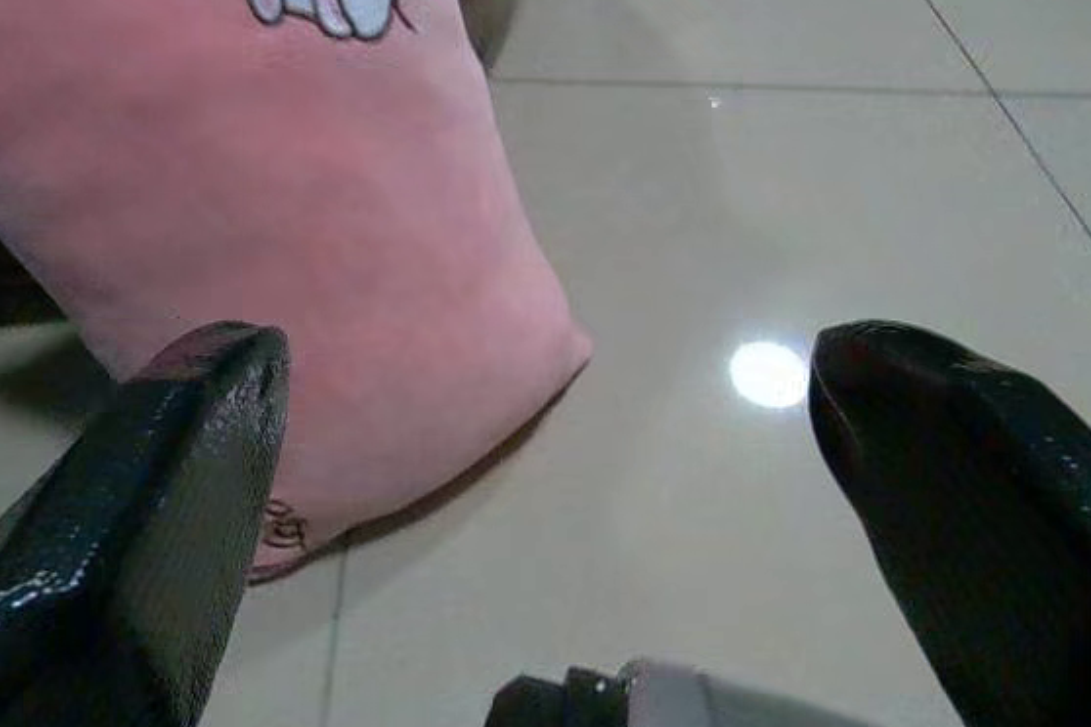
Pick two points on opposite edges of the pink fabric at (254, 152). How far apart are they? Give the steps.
True size ≈ 23.5 cm
Edges: (1, 233), (483, 80)
Size in the image = √((483 − 1)² + (233 − 80)²) = 506 px
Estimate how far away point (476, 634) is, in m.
0.45
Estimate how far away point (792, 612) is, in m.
0.45
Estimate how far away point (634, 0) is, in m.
0.89
